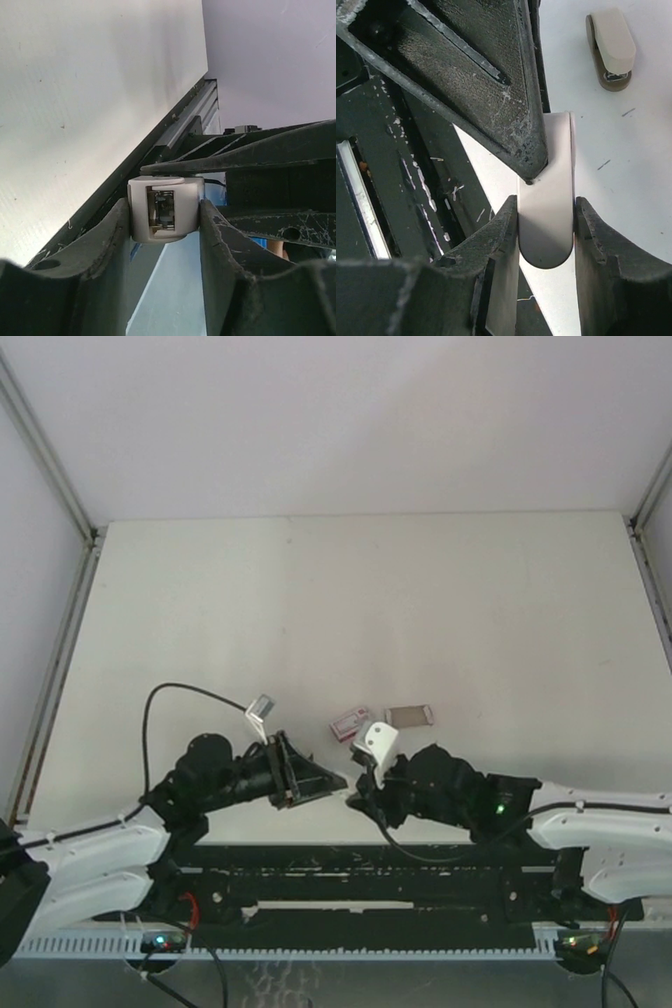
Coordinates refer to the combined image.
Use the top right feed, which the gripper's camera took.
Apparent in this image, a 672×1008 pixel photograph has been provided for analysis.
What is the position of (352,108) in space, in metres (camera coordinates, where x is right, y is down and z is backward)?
(-0.134, -0.053, -0.295)

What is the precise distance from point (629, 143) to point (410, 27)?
18.1cm

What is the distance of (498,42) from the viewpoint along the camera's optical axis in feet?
0.347

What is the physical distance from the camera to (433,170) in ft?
0.908

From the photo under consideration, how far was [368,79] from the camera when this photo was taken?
0.298 m

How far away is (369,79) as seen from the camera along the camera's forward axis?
29.8 cm

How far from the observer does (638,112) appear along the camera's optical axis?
0.233m

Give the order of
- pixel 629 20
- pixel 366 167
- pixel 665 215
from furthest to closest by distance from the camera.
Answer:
pixel 366 167 > pixel 629 20 > pixel 665 215

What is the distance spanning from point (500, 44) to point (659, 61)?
193 mm

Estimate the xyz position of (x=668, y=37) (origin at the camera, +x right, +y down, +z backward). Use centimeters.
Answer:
(14.2, -11.4, -24.0)

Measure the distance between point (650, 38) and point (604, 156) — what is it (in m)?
0.114

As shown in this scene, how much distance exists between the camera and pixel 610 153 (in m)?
0.232

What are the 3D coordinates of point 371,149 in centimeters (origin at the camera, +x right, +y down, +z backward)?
(-11.3, -1.6, -28.1)

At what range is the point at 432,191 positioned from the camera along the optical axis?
10.43 inches

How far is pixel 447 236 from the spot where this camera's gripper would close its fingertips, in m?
0.125

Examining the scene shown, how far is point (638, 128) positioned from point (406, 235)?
0.205 metres

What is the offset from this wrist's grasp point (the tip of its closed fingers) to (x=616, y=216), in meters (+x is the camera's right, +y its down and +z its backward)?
(0.063, 0.020, -0.073)

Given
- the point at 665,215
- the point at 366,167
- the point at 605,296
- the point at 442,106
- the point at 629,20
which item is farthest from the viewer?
the point at 366,167

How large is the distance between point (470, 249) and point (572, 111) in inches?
7.39

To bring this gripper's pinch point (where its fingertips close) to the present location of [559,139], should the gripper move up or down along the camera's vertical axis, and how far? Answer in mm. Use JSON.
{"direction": "up", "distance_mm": 29}

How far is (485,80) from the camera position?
0.109 metres

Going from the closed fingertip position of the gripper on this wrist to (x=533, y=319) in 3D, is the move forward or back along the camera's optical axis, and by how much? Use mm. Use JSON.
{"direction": "forward", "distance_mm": 77}

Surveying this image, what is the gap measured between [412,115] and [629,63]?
0.637ft

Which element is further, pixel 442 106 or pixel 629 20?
pixel 629 20

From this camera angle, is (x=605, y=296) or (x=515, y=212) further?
(x=515, y=212)

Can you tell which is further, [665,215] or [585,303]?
[665,215]

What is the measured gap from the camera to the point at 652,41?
0.243 m
